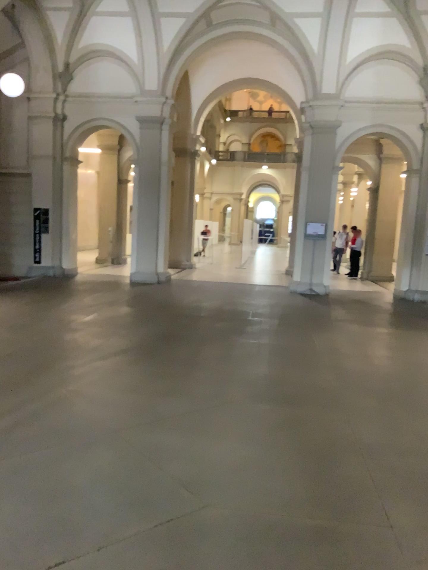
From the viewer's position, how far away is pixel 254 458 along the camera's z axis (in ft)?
10.8

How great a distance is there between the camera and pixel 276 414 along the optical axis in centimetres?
410

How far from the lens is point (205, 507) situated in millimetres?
2697

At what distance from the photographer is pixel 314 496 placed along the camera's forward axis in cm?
287

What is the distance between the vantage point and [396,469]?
3.24 meters

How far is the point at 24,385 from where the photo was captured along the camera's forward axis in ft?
14.5

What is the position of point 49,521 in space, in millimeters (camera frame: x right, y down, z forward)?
(-860, 1271, 2512)

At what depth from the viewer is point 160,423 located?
3.79 metres

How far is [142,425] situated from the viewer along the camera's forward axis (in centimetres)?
373

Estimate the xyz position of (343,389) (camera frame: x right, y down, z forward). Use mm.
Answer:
(1302, 1111, 4793)

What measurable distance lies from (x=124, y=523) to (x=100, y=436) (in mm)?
1046

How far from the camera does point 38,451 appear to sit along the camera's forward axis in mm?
3225

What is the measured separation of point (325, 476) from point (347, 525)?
499 mm

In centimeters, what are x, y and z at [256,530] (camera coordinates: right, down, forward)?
(23, 133, 253)
